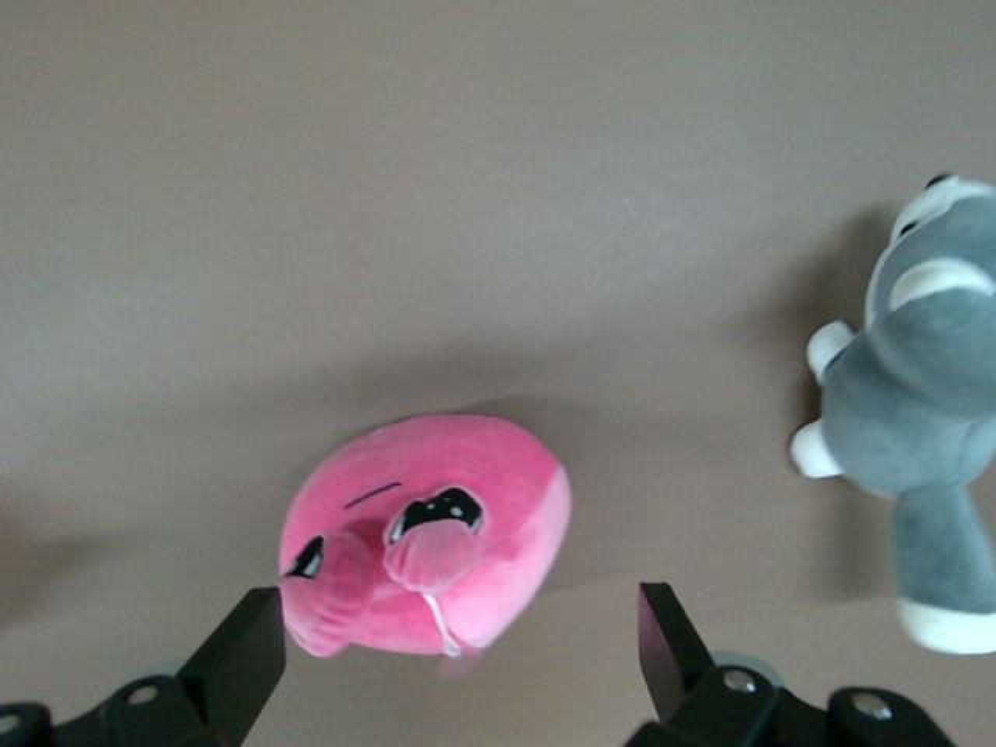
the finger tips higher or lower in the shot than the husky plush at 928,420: lower
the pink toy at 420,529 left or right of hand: left
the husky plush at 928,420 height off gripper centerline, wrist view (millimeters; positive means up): 13
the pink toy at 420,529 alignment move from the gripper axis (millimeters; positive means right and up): [-25, -24]
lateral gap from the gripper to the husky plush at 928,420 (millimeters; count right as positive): 258
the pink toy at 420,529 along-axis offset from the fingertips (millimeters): 111
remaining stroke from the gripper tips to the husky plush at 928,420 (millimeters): 180
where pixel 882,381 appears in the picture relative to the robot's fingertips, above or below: above
